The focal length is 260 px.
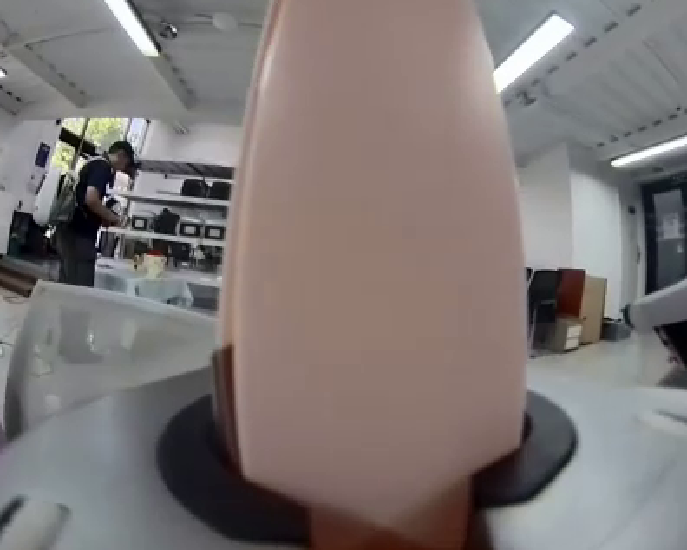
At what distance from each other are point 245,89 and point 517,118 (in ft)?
11.17

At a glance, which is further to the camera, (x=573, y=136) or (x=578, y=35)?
(x=573, y=136)

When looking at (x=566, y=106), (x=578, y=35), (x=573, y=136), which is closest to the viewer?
(x=578, y=35)

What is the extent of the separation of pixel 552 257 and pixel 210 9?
4817 millimetres

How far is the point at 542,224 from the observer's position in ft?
10.32

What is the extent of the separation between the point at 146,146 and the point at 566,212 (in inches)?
416.46

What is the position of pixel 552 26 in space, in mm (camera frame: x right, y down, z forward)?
(1250, -1425, 822)

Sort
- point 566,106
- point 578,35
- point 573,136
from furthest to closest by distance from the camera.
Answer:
point 573,136
point 566,106
point 578,35

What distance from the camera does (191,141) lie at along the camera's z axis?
22.690 ft

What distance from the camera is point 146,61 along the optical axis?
74.12 inches

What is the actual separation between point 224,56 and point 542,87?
3.26 metres

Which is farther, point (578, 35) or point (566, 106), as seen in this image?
point (566, 106)

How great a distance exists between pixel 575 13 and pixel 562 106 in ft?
4.59

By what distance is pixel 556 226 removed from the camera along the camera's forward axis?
292.3 centimetres

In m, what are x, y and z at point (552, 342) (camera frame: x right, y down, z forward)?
(2.599, 0.977, 2.773)

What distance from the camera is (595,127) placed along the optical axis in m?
2.14

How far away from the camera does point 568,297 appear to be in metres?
2.79

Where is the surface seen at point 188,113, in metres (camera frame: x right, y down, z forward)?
(-2.194, -2.098, 2.884)

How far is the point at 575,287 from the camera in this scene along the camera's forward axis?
2.69 metres

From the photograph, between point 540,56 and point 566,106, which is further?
point 566,106

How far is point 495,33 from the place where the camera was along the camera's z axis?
131.8 centimetres

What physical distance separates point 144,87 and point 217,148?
5102mm

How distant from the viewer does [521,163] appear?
11.152 feet
